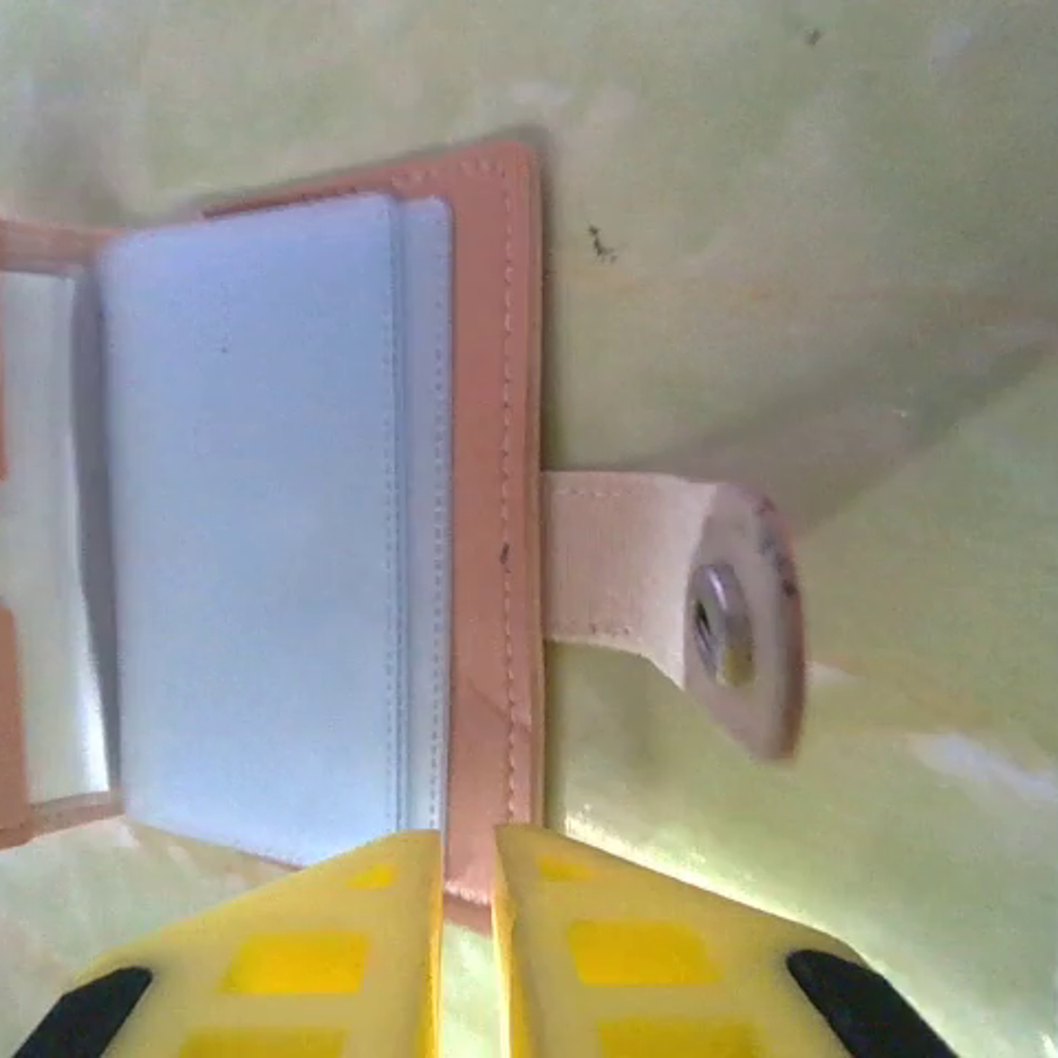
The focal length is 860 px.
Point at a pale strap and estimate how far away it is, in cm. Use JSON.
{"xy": [666, 563], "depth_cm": 10.3}
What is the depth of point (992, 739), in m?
0.09
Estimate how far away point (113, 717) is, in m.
0.15
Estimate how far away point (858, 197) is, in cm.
8.9
